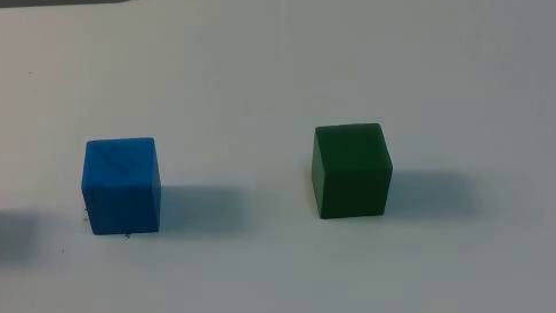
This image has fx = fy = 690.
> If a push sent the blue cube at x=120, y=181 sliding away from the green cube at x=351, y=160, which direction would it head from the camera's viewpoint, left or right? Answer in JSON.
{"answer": "left"}
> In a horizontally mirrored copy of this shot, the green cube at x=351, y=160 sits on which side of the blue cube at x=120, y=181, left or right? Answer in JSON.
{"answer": "left"}
